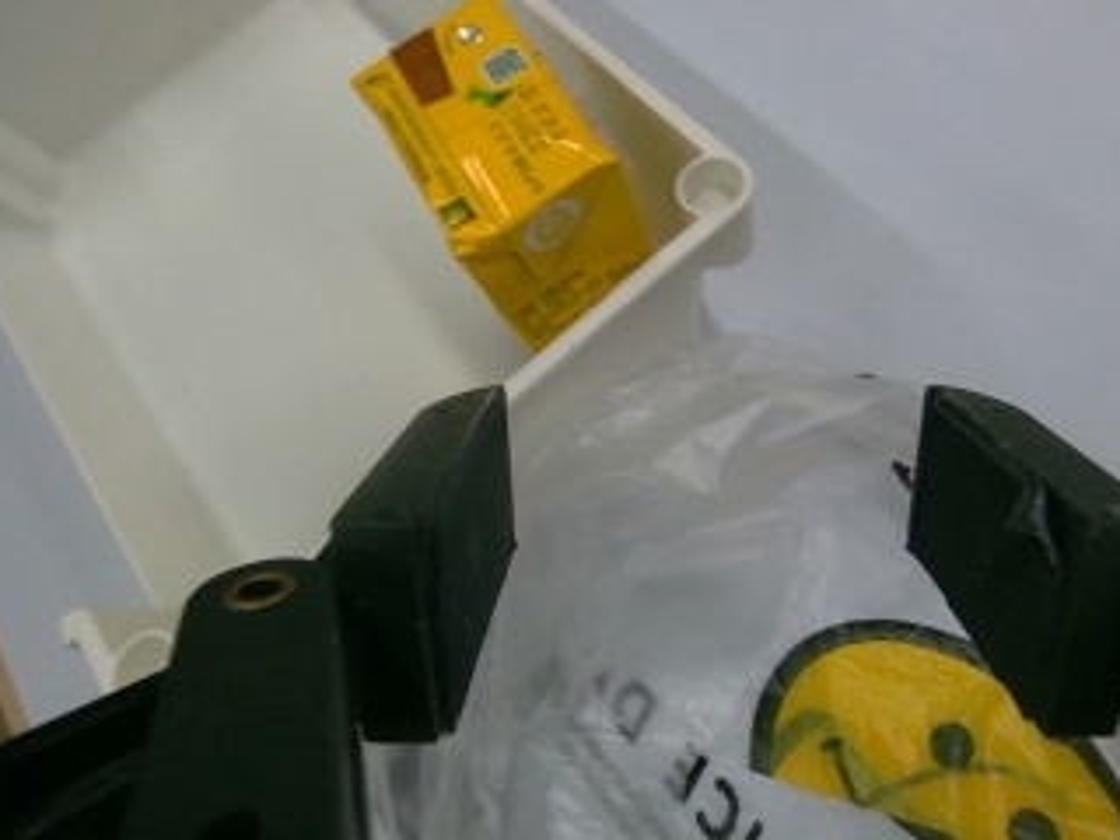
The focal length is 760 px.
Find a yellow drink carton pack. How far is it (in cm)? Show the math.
Position in the image: (519, 176)
Edges: (441, 218), (580, 112)
Span in the image = √((580 − 441)² + (218 − 112)²) = 175 px
True span ≈ 3.7 cm
Distance = focal length × true span / span in the image = 760 × 3.7 / 175 = 16.1 cm
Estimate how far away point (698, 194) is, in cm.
19.0
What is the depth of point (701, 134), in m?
0.190
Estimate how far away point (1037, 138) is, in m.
0.264
